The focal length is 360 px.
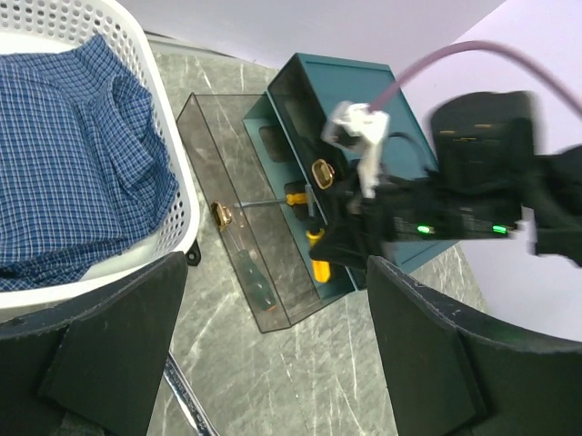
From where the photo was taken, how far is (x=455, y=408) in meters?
0.07

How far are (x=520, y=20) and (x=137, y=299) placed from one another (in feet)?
3.11

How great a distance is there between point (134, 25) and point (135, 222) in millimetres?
243

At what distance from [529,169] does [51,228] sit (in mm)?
401

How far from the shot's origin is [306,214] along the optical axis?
1.969ft

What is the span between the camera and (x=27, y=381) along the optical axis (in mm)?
61

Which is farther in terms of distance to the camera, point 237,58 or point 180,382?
point 237,58

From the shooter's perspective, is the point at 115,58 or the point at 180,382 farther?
the point at 115,58

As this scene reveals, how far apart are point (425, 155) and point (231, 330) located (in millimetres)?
414

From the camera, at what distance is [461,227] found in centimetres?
29.1

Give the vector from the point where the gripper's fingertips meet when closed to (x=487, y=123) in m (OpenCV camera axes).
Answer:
(0.138, -0.082, 0.086)

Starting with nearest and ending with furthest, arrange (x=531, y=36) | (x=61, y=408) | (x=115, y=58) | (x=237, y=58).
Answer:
(x=61, y=408) → (x=115, y=58) → (x=237, y=58) → (x=531, y=36)

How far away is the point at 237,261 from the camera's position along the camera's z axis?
1.584ft

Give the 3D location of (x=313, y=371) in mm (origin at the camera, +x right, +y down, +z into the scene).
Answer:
(33, 215, 505)

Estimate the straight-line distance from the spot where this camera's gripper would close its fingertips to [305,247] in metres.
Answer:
0.43

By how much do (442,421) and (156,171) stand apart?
1.338 ft

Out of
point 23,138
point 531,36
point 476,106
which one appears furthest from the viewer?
point 531,36

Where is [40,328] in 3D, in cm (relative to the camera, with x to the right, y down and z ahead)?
(-5.0, 2.2, 7.1)

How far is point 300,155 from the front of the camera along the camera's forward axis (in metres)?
0.52

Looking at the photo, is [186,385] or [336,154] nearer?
[186,385]

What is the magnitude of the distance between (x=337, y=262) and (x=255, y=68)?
1.462 feet

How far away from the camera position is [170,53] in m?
0.56

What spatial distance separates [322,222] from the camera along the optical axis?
1.817ft

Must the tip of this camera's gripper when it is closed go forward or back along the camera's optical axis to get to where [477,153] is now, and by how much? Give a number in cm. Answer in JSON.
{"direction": "forward", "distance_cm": 9.7}

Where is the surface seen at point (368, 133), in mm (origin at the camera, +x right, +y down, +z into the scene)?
(64, -70, 289)

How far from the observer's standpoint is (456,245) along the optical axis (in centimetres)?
86.6

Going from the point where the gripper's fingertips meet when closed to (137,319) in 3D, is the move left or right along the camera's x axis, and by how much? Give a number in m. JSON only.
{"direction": "left", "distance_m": 0.039}
